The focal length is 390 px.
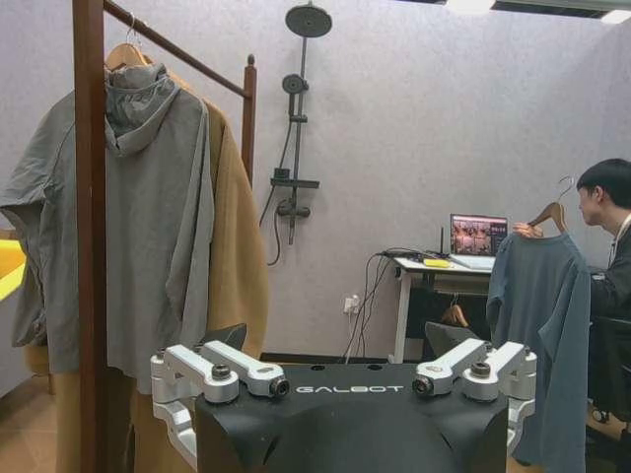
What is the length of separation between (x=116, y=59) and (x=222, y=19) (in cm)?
160.3

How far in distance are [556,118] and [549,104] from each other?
3.62 inches

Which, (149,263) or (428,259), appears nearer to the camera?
(149,263)

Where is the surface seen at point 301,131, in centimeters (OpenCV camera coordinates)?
(-9.5, -63.7, 224.7)

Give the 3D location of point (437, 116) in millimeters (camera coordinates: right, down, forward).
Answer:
(697, -729, 2262)

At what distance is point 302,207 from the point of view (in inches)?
90.33

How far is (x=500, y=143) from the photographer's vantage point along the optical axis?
2291 millimetres

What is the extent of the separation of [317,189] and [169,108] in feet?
5.098

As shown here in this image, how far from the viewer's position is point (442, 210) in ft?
7.632

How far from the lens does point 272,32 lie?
2177 millimetres

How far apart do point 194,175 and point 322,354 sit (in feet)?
6.189

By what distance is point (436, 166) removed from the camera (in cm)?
229.4

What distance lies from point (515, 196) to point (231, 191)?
207.4cm

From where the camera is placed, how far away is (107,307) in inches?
32.40

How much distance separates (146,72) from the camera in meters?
0.764

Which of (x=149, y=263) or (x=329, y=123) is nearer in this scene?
(x=149, y=263)

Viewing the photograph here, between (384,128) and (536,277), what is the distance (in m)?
1.336

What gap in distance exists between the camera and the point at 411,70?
87.65 inches

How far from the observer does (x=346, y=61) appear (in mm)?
2210

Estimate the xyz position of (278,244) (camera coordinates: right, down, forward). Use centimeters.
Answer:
(-23.2, 2.0, 231.2)

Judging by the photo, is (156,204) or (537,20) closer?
(156,204)
